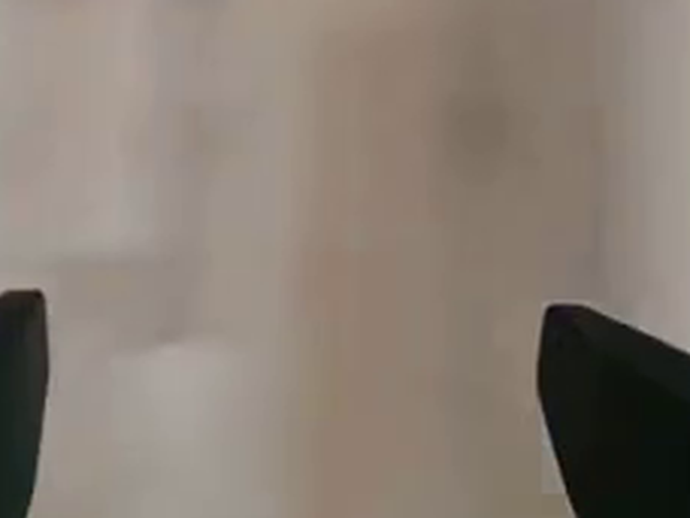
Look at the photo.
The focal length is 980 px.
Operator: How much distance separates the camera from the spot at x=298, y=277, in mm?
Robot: Depth: 392 mm.
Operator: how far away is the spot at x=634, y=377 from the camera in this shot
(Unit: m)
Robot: 0.093 m, roughly.
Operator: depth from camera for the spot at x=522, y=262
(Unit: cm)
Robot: Roughly 43.8 cm from the viewpoint.
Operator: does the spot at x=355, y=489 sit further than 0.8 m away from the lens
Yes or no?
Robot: No.
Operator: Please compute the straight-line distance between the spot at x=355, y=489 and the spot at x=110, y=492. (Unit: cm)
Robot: I get 9.6 cm.
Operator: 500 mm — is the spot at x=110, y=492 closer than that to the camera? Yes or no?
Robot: Yes.
